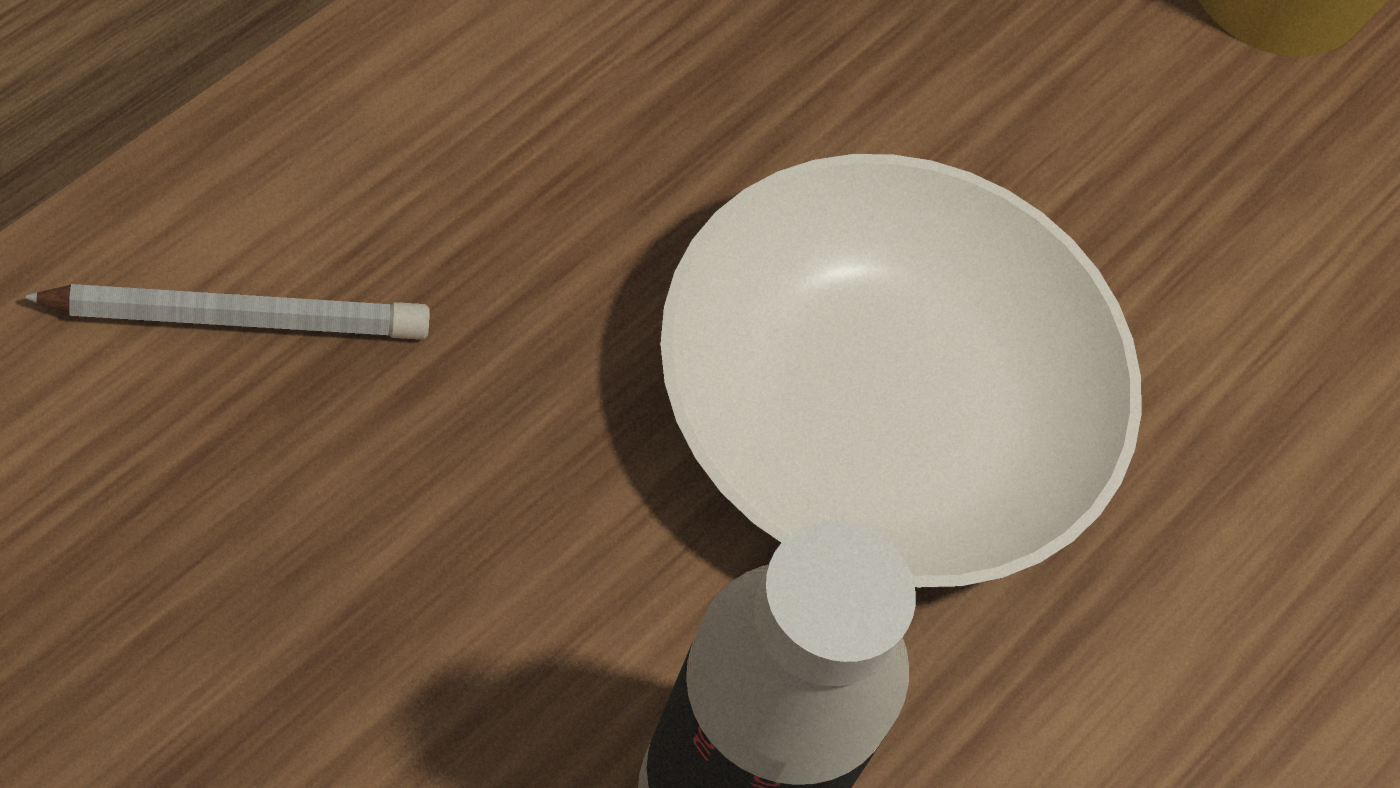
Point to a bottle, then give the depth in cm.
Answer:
[792,669], 48.1 cm

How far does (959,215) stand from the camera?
65.3cm

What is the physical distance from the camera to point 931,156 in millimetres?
683

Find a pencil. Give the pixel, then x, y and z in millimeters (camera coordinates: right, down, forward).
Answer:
(238,310), at (-116, -21, 615)

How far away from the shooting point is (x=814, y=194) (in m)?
0.647

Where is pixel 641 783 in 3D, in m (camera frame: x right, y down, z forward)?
(-0.014, 0.092, 0.577)

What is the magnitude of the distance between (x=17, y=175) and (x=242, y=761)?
115.8 cm

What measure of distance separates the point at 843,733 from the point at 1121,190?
0.808 ft

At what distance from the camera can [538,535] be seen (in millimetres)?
609

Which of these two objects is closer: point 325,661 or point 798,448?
point 325,661

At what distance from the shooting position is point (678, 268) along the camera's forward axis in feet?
2.040

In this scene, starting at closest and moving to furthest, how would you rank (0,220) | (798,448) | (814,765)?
(814,765) < (798,448) < (0,220)

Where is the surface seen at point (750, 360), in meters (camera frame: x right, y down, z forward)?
(0.013, -0.009, 0.637)

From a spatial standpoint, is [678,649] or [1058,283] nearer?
[678,649]

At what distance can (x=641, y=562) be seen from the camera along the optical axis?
610mm

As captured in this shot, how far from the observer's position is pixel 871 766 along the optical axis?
0.595m

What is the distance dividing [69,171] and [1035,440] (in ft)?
3.781

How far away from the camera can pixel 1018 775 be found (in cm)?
60.0

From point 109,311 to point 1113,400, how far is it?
25.6 cm
